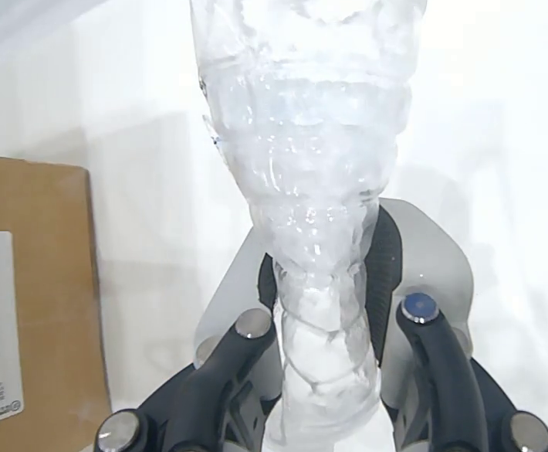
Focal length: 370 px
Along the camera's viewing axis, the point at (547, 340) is 0.179 meters out.
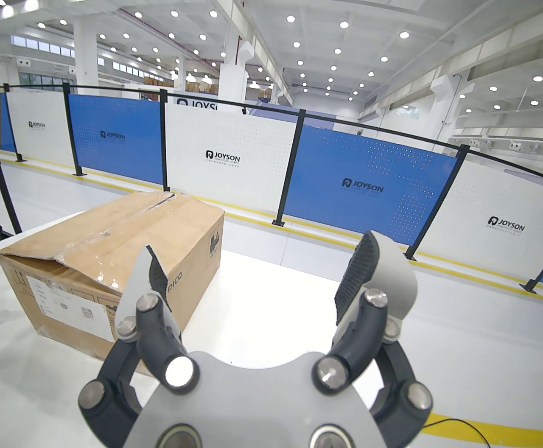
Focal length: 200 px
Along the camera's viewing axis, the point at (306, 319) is 0.437 meters out.
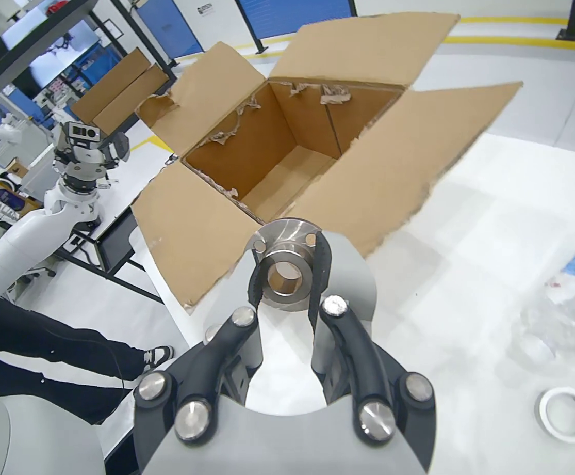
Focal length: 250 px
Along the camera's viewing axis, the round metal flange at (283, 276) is 0.126 meters out.
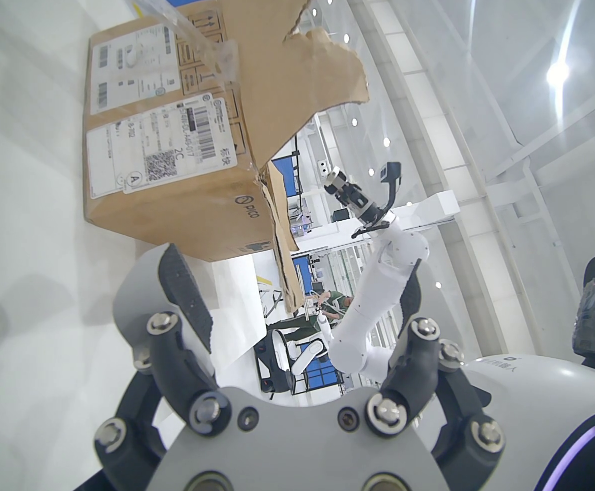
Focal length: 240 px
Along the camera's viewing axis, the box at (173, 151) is 0.216 meters out.
